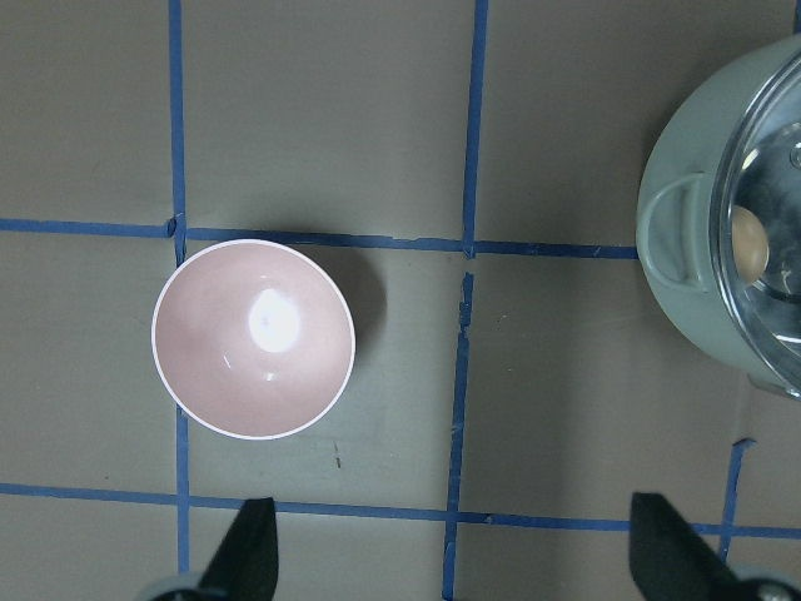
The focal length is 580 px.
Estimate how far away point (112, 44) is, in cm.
46.0
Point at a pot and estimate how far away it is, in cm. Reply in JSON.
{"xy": [719, 209], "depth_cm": 33.7}
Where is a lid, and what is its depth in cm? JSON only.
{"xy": [755, 238], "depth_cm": 39.2}
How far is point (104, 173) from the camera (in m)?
0.476
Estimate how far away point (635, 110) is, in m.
0.455
